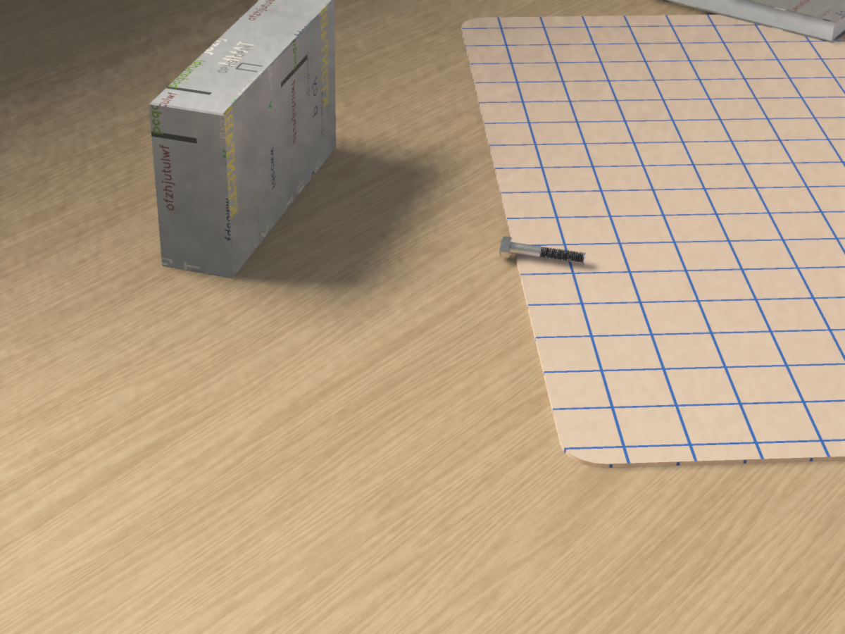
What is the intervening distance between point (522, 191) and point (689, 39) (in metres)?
0.250

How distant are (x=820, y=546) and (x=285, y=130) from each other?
36.0cm

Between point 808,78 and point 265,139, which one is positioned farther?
point 808,78

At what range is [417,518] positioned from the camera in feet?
2.160

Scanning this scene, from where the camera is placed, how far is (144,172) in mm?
908

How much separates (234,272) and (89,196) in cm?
11.9

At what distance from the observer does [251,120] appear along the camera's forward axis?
2.620 ft

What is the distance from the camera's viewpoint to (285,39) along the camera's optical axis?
839 millimetres

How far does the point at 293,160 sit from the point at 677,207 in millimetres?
209

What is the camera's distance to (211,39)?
1.068 m

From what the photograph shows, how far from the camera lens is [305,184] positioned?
895 mm

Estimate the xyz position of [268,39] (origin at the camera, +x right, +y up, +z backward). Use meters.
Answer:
(-0.080, 0.143, -0.839)

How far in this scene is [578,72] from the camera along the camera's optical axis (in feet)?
3.369

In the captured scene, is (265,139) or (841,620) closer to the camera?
(841,620)

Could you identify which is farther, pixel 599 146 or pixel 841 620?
pixel 599 146

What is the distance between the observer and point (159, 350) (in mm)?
758

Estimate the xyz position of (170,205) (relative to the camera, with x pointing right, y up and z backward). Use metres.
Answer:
(-0.124, 0.055, -0.800)
